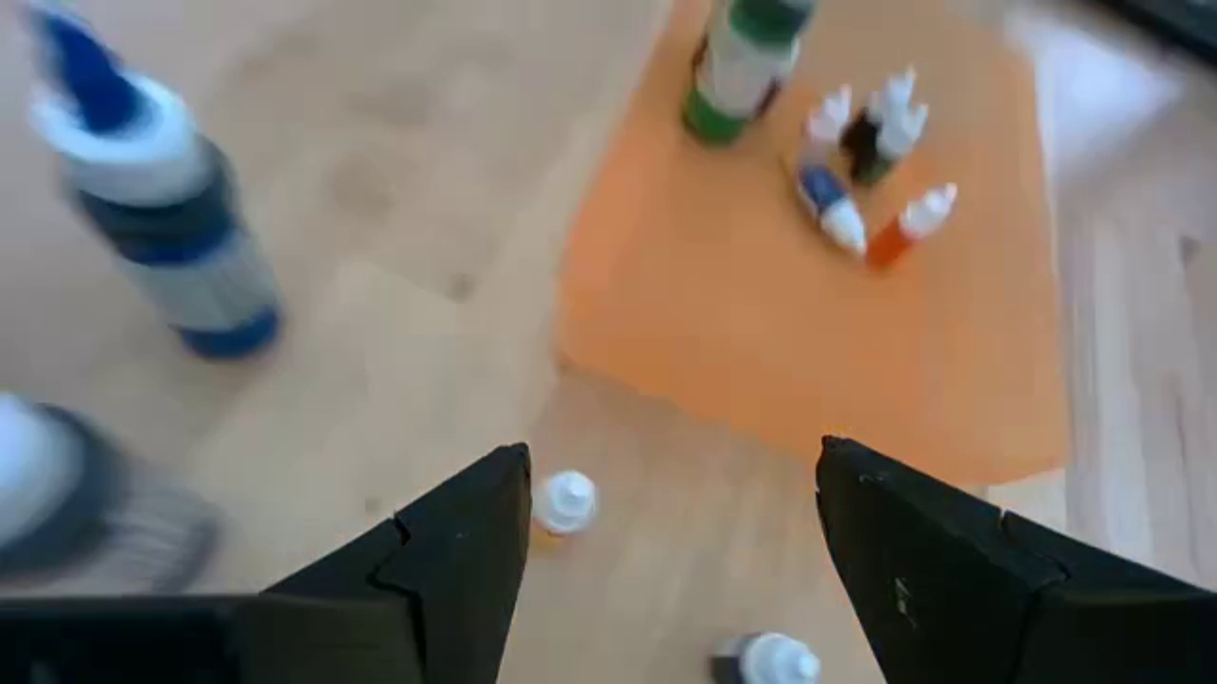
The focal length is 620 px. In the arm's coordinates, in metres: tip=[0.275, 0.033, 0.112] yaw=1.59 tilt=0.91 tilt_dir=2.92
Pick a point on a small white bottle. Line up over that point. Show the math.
Small white bottle: at (563, 500)
Going straight down, the gripper lands at: (542, 571)
Gap right in the image ≈ -0.003 m
Gap up in the image ≈ 0.013 m
Image right, in the arm's axes = (cos(yaw), sin(yaw)) = (cos(1.59), sin(1.59)) = (-0.019, 1.000)
Image up, in the arm's axes = (-sin(yaw), cos(yaw)) = (-1.000, -0.019)
Move = gap right · image right + gap up · image up = -0.003 · (-0.019, 1.000) + 0.013 · (-1.000, -0.019) = (-0.013, -0.003) m
Goal = tip + move = (0.275, 0.033) + (-0.013, -0.003) = (0.262, 0.030) m
Length of the move = √((-0.013)² + (-0.003)²) = 0.013 m
Lined up before the move (within 0.02 m)? 0.013 < 0.02, so yes
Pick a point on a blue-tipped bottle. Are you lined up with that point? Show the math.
Blue-tipped bottle: at (145, 170)
Going straight down, the gripper lands at: (542, 571)
Gap right in the image ≈ -0.111 m
Gap up in the image ≈ 0.064 m
Image right, in the arm's axes = (cos(yaw), sin(yaw)) = (cos(1.59), sin(1.59)) = (-0.019, 1.000)
Image up, in the arm's axes = (-sin(yaw), cos(yaw)) = (-1.000, -0.019)
Move = gap right · image right + gap up · image up = -0.111 · (-0.019, 1.000) + 0.064 · (-1.000, -0.019) = (-0.062, -0.112) m
Goal = tip + move = (0.275, 0.033) + (-0.062, -0.112) = (0.213, -0.079) m
Length of the move = √((-0.062)² + (-0.112)²) = 0.128 m
Lined up (within 0.02 m)? 0.128 ≥ 0.02, so no
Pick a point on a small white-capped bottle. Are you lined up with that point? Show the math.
Small white-capped bottle: at (919, 221)
Going straight down, the gripper lands at: (542, 571)
Gap right in the image ≈ 0.161 m
Gap up in the image ≈ 0.157 m
Image right, in the arm's axes = (cos(yaw), sin(yaw)) = (cos(1.59), sin(1.59)) = (-0.019, 1.000)
Image up, in the arm's axes = (-sin(yaw), cos(yaw)) = (-1.000, -0.019)
Move = gap right · image right + gap up · image up = 0.161 · (-0.019, 1.000) + 0.157 · (-1.000, -0.019) = (-0.160, 0.158) m
Goal = tip + move = (0.275, 0.033) + (-0.160, 0.158) = (0.115, 0.191) m
Length of the move = √((-0.160)² + 0.158²) = 0.225 m
Lined up (within 0.02 m)? 0.225 ≥ 0.02, so no
